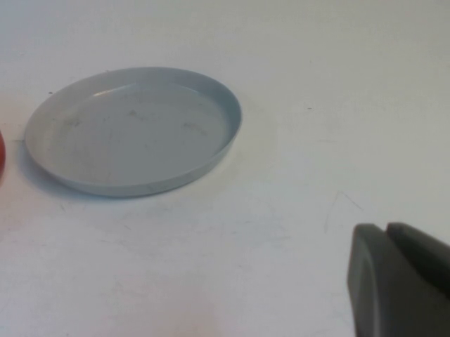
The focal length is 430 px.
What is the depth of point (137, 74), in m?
0.461
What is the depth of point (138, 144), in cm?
38.2
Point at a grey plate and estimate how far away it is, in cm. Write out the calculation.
Pixel: (135, 131)
Edges: (25, 138), (239, 125)
Size in the image = sqrt((239 - 25)^2 + (138 - 125)^2) = 214 px
Actual size ≈ 18.6 cm
Depth = focal length * actual size / size in the image = 430 * 18.6 / 214 = 37.4 cm
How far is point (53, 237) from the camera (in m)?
0.306
